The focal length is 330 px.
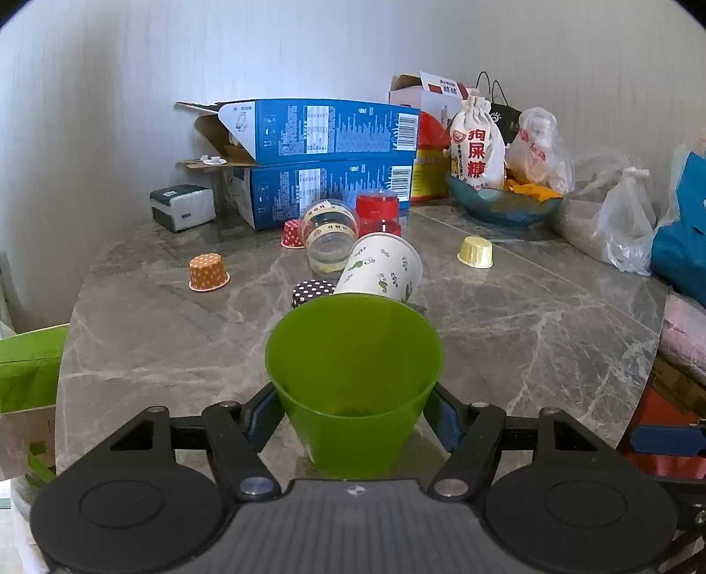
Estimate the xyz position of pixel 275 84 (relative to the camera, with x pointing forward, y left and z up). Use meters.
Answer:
(0.606, 0.179, 0.526)

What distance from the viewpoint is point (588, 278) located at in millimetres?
413

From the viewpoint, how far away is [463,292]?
35.7cm

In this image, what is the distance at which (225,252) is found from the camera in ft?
1.438

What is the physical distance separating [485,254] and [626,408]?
269 mm

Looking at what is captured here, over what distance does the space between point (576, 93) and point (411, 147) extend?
0.637 meters

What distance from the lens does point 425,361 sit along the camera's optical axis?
142 mm

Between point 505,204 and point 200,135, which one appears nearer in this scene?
point 505,204

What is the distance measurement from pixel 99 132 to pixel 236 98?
314 millimetres

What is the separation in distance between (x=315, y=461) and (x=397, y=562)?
118mm

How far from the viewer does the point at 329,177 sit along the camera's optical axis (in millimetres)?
519

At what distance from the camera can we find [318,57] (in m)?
0.617

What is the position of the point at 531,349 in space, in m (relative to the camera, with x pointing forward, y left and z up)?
(0.274, -0.167, -0.033)

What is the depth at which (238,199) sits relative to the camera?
0.545 m

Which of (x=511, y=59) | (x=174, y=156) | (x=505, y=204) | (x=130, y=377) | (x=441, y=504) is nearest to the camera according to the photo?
(x=441, y=504)

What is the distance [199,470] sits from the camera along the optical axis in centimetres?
16.3

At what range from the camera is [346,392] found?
0.586ft

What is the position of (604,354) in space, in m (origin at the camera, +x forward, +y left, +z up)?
(0.264, -0.259, -0.042)

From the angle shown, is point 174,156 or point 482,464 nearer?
point 482,464

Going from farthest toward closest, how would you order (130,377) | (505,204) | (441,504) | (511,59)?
(511,59) → (505,204) → (130,377) → (441,504)

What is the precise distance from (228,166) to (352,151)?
8.31 inches

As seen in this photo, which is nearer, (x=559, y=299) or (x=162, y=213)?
(x=559, y=299)

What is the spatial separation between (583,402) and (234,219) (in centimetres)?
59.7
